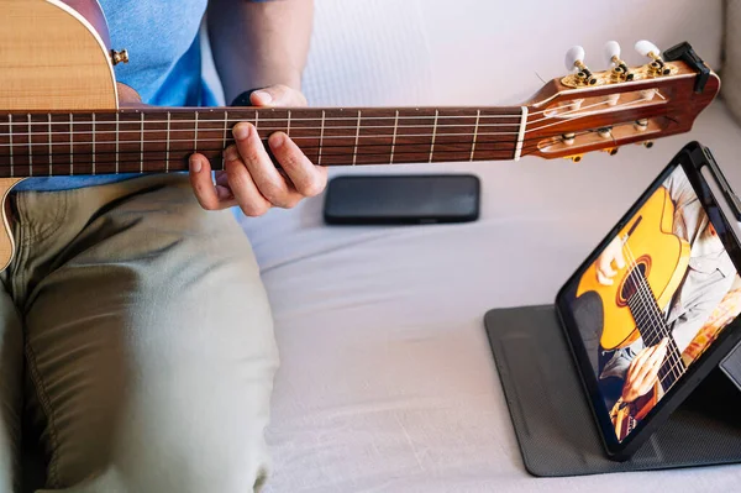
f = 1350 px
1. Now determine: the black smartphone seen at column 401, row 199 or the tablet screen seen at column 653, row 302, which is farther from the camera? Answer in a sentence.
Of the black smartphone seen at column 401, row 199 and the tablet screen seen at column 653, row 302, the one farther from the camera is the black smartphone.
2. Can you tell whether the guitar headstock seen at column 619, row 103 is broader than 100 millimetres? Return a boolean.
False
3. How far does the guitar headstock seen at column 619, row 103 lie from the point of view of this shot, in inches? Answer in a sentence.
The guitar headstock seen at column 619, row 103 sits 43.5 inches from the camera.
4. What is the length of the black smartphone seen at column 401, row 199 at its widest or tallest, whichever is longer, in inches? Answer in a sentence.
The object referred to as the black smartphone seen at column 401, row 199 is roughly 6.3 inches long.
